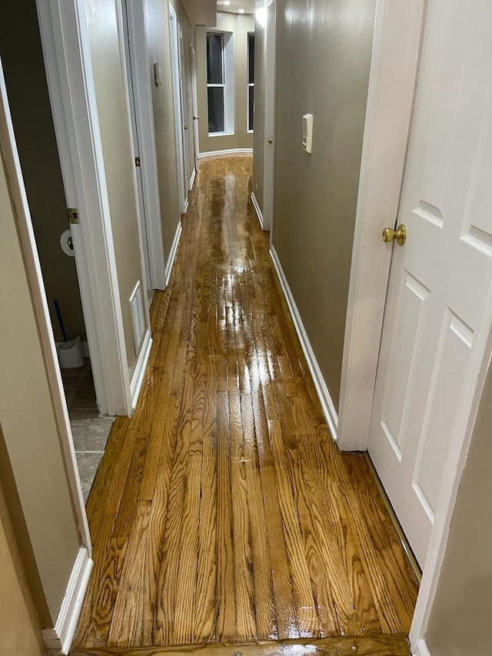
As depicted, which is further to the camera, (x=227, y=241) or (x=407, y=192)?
(x=227, y=241)

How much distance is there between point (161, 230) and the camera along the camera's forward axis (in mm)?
3447

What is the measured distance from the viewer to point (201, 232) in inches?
203

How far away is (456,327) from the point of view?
1191 millimetres

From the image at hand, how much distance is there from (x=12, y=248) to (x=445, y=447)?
115 centimetres

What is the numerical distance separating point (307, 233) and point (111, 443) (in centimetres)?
145

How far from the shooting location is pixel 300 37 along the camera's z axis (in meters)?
2.52

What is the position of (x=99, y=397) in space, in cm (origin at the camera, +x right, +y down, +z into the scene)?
(-66, 32, 214)

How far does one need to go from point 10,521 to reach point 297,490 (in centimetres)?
104

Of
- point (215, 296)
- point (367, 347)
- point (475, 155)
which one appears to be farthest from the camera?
point (215, 296)

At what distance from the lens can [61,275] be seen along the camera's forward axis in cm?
245

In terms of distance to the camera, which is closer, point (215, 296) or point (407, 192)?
point (407, 192)

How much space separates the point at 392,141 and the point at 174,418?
1438 millimetres

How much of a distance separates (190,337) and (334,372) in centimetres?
113

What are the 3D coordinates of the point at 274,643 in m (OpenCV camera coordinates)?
(0.07, 0.83, 1.25)

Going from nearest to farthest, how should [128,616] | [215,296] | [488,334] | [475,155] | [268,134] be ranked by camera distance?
[488,334], [475,155], [128,616], [215,296], [268,134]

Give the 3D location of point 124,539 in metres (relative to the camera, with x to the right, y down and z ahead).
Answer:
(-0.40, 0.69, 1.55)

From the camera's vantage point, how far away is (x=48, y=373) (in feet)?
3.86

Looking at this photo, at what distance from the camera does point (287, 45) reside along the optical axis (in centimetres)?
295

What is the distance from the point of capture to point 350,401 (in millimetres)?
1825

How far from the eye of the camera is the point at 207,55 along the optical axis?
9352mm

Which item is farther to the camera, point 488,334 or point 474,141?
point 474,141

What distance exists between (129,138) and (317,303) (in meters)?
1.23
